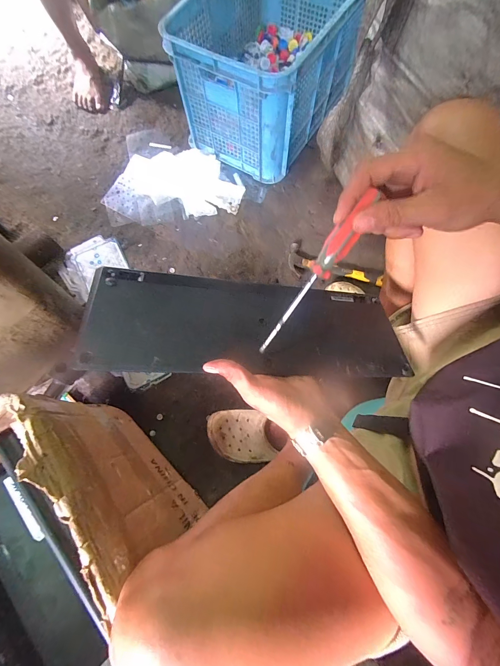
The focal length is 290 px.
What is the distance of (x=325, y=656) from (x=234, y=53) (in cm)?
129.8

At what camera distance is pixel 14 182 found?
2.806ft

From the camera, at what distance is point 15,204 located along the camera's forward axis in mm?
843

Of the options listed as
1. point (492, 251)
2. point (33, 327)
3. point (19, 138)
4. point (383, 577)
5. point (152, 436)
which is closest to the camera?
point (383, 577)

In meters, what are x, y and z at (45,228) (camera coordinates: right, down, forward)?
(-0.590, -0.303, 0.832)

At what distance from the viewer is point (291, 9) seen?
85.7 cm

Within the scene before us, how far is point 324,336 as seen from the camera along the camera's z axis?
0.40 metres

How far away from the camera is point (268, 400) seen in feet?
1.02

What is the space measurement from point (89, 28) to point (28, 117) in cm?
42.4

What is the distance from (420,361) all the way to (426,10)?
0.52 metres

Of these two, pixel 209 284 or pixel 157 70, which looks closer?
pixel 209 284

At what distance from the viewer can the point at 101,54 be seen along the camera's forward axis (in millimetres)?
1042

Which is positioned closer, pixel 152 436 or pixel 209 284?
pixel 209 284

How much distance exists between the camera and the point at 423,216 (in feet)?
0.76

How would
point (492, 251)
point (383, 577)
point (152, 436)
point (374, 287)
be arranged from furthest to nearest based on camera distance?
point (374, 287) → point (152, 436) → point (492, 251) → point (383, 577)

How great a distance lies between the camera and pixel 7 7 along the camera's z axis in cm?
97.7

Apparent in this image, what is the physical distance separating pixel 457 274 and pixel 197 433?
596 millimetres

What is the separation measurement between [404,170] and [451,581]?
353 millimetres

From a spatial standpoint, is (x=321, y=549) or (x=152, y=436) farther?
(x=152, y=436)

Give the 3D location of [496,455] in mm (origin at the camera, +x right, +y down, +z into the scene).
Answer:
(222, 110, 269)

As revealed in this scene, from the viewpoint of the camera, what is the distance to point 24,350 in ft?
1.93

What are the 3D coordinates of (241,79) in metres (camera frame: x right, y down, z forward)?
(-0.019, -0.560, 0.637)

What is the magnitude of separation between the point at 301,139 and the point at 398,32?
37.8 centimetres
